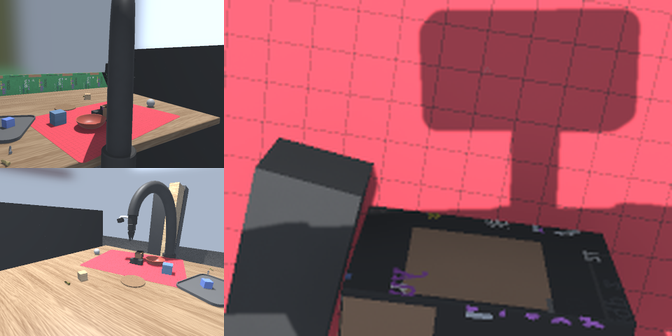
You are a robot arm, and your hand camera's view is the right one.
measured distance the box located at x=483, y=326 to the spot at x=366, y=230:
53 mm
the box located at x=483, y=326 depth from viewpoint:
202 mm
depth reading for the block located at x=291, y=261:
229 mm
the spot at x=395, y=228 camera depth:
238 mm
the spot at x=395, y=228 to the block located at x=291, y=261 straight line:
34 mm
distance from camera to the spot at x=366, y=230:
234 mm
